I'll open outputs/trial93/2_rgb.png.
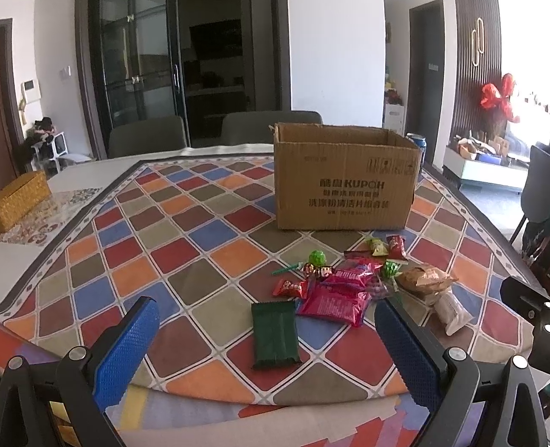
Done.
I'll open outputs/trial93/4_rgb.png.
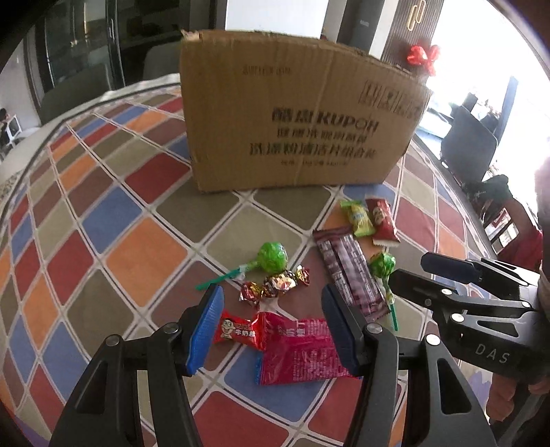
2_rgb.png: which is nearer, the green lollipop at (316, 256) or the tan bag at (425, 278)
tan bag
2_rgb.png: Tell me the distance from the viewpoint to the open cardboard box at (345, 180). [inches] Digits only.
15.0
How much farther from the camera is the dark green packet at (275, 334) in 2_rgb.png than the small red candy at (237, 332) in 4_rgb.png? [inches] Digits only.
5.3
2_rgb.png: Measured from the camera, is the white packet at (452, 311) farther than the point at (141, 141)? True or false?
False.
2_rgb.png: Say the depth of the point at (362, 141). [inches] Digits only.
19.0
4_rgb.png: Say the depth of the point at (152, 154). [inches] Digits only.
9.5
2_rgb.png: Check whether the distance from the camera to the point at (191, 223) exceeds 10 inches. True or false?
True.
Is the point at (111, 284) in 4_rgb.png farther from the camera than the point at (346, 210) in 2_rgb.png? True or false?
False.
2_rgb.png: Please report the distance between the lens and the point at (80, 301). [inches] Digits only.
11.8
